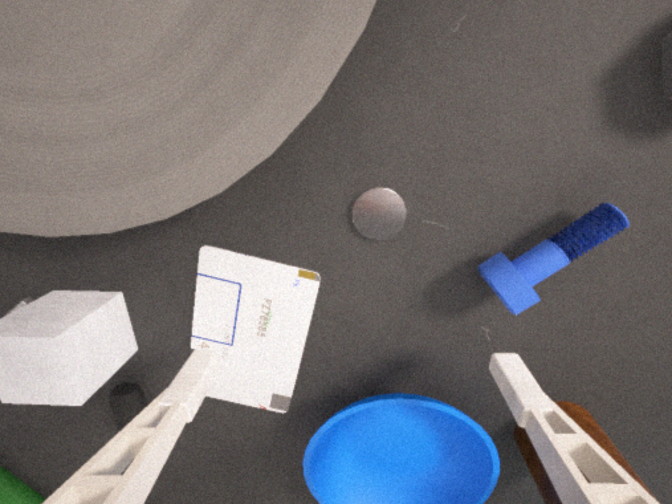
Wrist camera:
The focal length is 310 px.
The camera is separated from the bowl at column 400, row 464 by 6.9 inches.
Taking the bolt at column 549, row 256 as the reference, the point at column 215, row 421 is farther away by 2.8 inches.
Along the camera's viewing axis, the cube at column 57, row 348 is 4.8 inches out.
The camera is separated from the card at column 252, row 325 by 6.0 inches.
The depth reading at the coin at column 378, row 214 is 4.8 inches.
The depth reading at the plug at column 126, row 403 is 6.5 inches.
